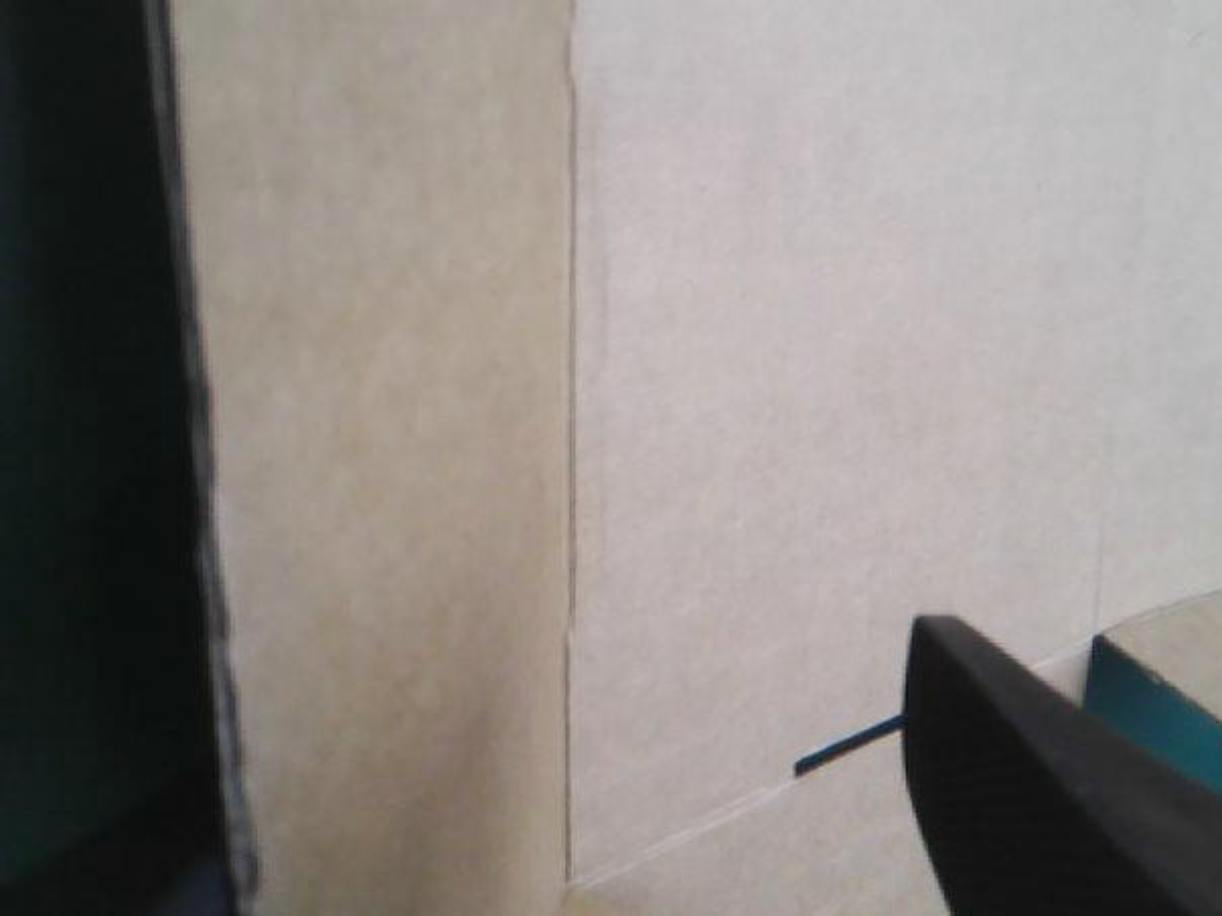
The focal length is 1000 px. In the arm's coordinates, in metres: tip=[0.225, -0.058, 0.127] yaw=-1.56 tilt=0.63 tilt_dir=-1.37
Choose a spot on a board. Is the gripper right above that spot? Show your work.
Board: at (809, 406)
Where the gripper would land: (442, 561)
Error right in the picture ≈ 0.085 m
Error up in the picture ≈ 0.013 m
Picture right, in the arm's axes = (cos(yaw), sin(yaw)) = (cos(-1.56), sin(-1.56)) = (0.011, -1.000)
Picture up, in the arm's axes = (-sin(yaw), cos(yaw)) = (1.000, 0.011)
Move = error right × picture right + error up × picture up = 0.085 × (0.011, -1.000) + 0.013 × (1.000, 0.011) = (0.014, -0.085) m
Goal = tip + move = (0.225, -0.058) + (0.014, -0.085) = (0.239, -0.143) m
Distance to move = √(0.014² + (-0.085)²) = 0.086 m
Lined up (within 0.02 m)? 0.086 ≥ 0.02, so no
